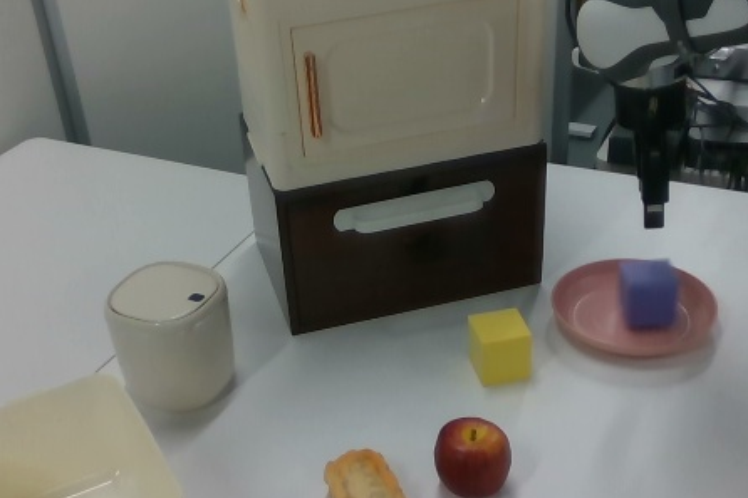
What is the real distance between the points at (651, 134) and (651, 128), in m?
0.008
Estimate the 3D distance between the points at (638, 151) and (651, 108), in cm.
6.2
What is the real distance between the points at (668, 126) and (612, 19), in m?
0.223
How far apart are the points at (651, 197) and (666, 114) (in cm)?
9.0
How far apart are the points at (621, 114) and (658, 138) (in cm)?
4.8
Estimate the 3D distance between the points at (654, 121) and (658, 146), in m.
0.031
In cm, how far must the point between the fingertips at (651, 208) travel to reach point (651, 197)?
8.7
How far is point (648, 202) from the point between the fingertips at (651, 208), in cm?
8.7
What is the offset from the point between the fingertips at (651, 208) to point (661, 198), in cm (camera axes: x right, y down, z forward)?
-1.7, -0.6, -8.6
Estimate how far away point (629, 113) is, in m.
1.121
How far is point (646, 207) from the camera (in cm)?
115.7
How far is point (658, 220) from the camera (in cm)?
115.7
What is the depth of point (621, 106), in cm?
112.8
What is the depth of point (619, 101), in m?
1.130
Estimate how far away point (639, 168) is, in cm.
114.8
